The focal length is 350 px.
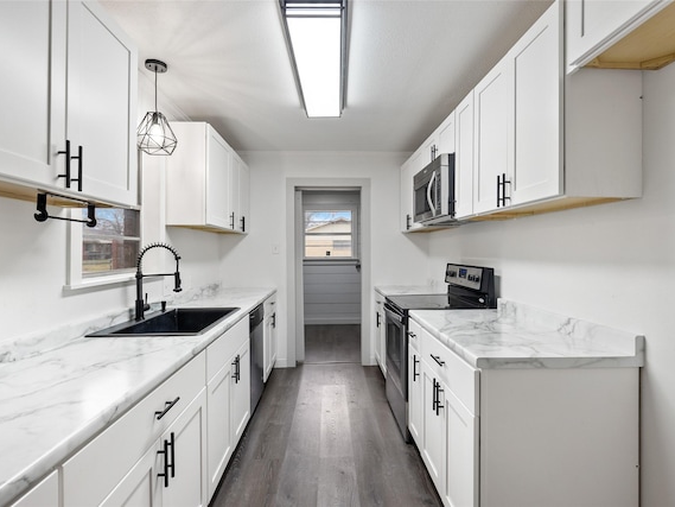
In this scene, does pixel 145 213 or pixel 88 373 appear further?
pixel 145 213

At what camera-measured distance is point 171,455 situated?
1.17 meters

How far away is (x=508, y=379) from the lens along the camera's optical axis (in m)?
1.24

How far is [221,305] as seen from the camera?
254 cm

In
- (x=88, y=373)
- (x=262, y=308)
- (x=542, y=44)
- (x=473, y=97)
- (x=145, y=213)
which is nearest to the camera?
(x=88, y=373)

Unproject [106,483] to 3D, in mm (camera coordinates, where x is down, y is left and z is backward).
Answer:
(565, 568, -852)

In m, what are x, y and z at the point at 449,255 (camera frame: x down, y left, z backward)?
(0.02, -1.04, -3.26)

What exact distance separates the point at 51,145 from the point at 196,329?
159cm

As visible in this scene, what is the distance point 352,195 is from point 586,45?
15.7 feet

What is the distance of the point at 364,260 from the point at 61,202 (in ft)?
9.38

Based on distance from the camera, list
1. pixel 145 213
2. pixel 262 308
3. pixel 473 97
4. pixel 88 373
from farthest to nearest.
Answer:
1. pixel 262 308
2. pixel 145 213
3. pixel 473 97
4. pixel 88 373

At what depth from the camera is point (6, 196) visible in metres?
1.22

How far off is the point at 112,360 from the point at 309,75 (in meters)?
1.76

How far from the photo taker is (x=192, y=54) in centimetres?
193

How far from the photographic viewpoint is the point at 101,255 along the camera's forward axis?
196 centimetres

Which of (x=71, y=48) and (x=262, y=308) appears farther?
(x=262, y=308)

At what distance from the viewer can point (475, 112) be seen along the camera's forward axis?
6.22ft

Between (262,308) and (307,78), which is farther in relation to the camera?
(262,308)

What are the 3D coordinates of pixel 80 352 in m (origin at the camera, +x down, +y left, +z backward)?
(0.38, 0.99, -1.33)

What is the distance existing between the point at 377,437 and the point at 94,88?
8.01 feet

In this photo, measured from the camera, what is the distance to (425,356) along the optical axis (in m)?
1.91

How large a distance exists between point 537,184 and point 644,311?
1.88 feet

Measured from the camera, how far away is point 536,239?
1.86 m
